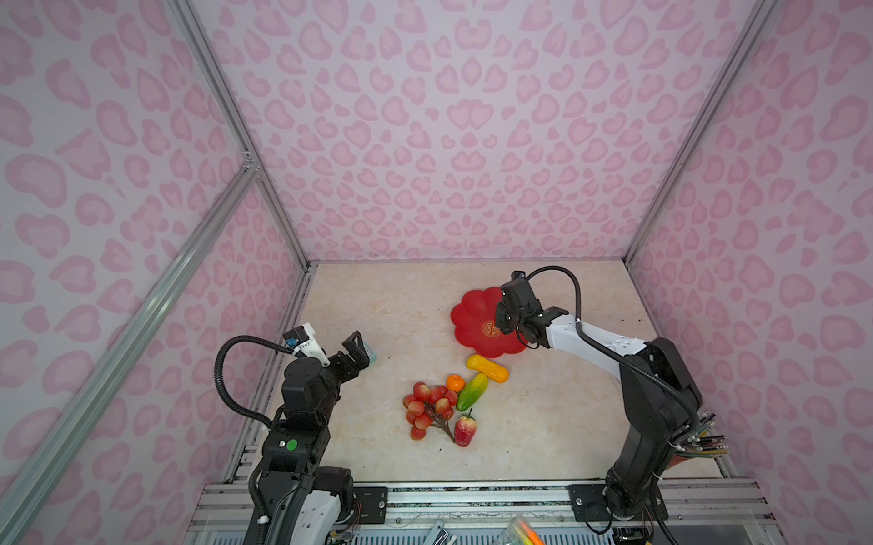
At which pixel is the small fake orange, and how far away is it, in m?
(455, 383), 0.891 m
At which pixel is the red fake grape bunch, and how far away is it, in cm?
(430, 406), 85.6 cm
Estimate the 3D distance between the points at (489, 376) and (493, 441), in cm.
16.1
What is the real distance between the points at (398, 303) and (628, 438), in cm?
74.3
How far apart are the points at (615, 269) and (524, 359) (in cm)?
53.0
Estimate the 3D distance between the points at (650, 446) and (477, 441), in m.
0.411
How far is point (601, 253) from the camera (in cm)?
125.6
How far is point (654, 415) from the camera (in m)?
0.481
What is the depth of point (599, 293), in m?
1.147
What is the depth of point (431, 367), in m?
0.972
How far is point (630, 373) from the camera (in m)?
0.489
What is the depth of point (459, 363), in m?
0.976
